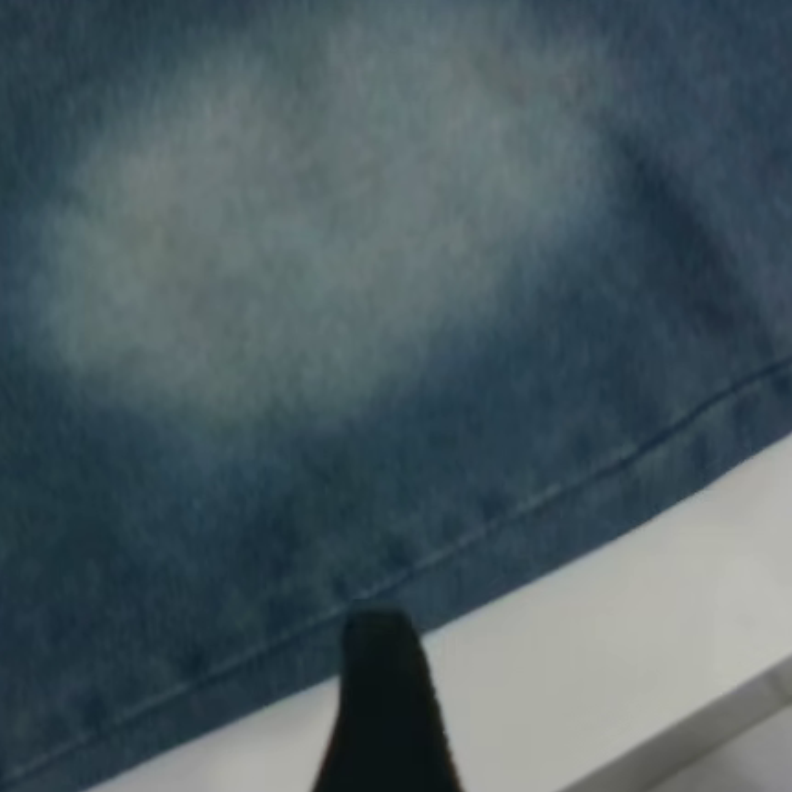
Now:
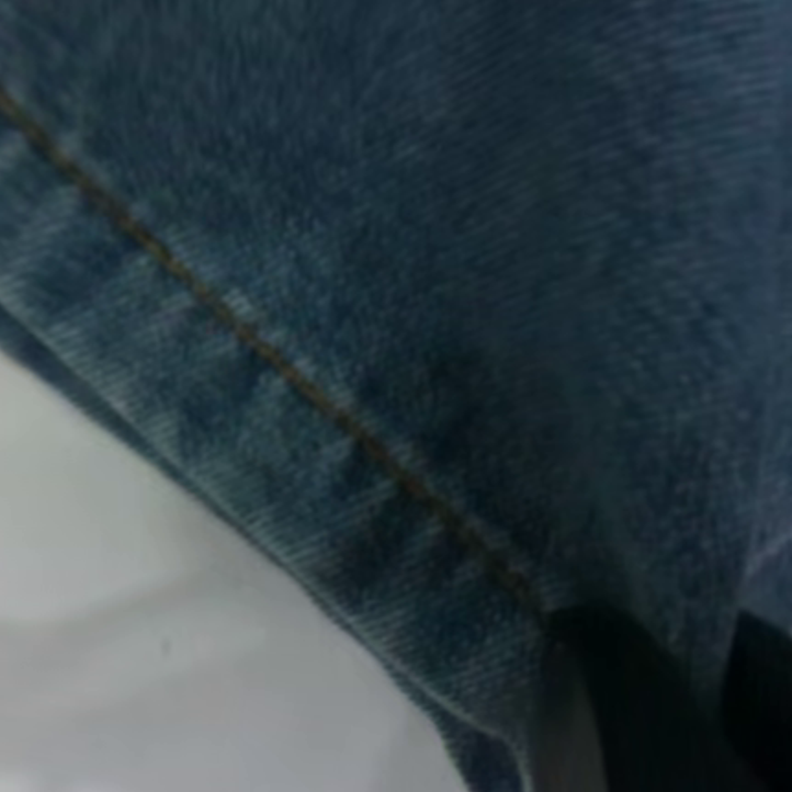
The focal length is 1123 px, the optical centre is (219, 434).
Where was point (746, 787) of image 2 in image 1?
on the gripper
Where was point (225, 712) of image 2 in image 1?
out of view
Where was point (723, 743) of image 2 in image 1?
on the gripper
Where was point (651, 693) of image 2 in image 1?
on the gripper
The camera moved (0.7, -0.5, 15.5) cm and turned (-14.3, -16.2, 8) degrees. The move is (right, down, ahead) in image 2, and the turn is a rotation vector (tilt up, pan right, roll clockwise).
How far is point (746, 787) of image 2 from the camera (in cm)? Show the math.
Same point in image 1: it moves with the camera, so can't triangulate
Estimated depth ≈ 9.0 cm
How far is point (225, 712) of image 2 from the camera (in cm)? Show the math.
Same point in image 1: out of view, so can't triangulate
Estimated depth ≈ 12.5 cm
